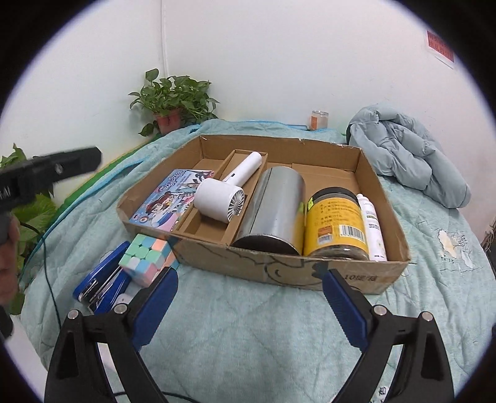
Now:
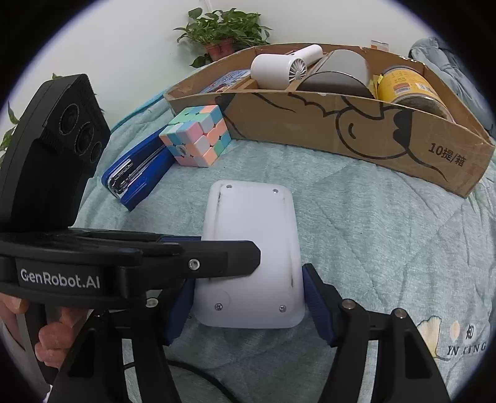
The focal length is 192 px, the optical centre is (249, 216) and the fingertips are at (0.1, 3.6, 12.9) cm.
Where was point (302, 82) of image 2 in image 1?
[237, 232]
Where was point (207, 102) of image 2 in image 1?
[158, 235]
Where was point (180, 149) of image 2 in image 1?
[138, 279]
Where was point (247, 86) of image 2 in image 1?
[192, 221]
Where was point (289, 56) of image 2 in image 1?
[230, 183]
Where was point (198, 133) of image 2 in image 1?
[153, 272]
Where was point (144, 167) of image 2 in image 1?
[108, 286]
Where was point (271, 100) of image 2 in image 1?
[212, 250]
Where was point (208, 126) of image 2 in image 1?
[160, 263]
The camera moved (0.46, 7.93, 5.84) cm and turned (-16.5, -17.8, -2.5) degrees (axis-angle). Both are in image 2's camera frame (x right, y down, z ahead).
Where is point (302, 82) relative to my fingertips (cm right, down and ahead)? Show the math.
In image 1: (237, 232)
Lens distortion: too large to triangulate
Estimated depth: about 12.7 cm
Right of the camera: about 4.4 cm
Down from the camera: about -11.2 cm
Offset = (right, down, depth) - fingertips = (4.4, -11.2, 12.7) - (0.1, 3.6, 12.9) = (4.3, -14.8, -0.2) cm
Between the fingers? no
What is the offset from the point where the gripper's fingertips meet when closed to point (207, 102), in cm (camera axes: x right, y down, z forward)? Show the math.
In image 1: (158, 235)
Lens distortion: too large to triangulate
Estimated depth: about 17.9 cm
Right of the camera: about -4.6 cm
Down from the camera: about -12.5 cm
Offset = (right, down, depth) - fingertips = (-4.6, -12.5, 17.9) - (0.1, 3.6, 12.9) = (-4.7, -16.1, 5.0) cm
Between the fingers? no
